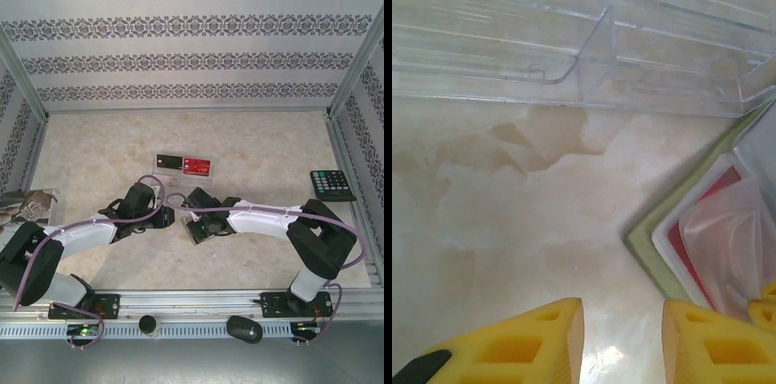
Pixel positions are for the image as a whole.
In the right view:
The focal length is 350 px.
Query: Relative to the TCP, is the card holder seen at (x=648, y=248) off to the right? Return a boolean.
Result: True
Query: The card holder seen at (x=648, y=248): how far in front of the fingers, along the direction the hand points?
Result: 59 mm.
